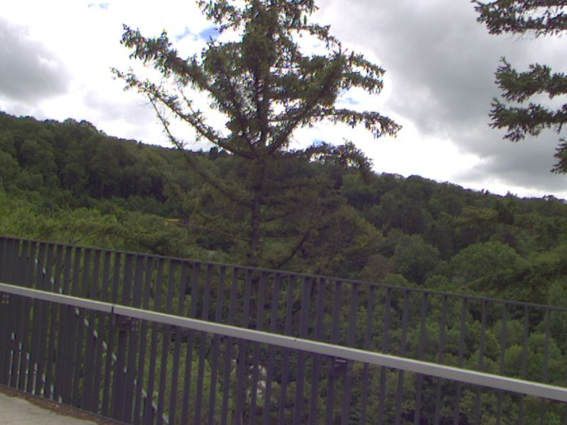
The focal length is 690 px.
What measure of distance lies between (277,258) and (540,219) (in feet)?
16.7

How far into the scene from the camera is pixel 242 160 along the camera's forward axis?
1588 cm

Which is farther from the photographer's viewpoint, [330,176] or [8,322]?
[330,176]

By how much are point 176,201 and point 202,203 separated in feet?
7.52

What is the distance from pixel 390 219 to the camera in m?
14.8

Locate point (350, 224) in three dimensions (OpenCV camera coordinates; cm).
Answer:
(161, 29, 1657)

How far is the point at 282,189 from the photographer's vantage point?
49.2 feet

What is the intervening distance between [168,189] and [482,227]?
695 centimetres

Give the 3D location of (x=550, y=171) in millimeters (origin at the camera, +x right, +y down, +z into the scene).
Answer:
(5172, -768, 13442)

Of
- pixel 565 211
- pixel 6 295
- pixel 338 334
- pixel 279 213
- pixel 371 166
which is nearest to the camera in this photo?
pixel 338 334

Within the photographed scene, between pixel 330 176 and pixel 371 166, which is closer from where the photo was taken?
pixel 330 176

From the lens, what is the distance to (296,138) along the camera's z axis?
1482 centimetres

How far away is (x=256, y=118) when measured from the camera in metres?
14.6

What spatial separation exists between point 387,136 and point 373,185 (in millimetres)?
1631

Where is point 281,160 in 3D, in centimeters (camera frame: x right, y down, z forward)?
(-5, -108, 1539)

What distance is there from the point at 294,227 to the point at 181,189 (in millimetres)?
2676

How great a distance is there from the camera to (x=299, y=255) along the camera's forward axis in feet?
44.2

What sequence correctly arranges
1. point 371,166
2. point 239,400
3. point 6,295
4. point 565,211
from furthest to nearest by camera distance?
1. point 371,166
2. point 239,400
3. point 565,211
4. point 6,295

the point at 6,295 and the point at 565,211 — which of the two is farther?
the point at 565,211

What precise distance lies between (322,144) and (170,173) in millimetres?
3460

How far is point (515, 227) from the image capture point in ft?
39.8

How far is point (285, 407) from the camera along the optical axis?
48.7 ft

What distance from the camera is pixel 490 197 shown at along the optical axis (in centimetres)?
1234
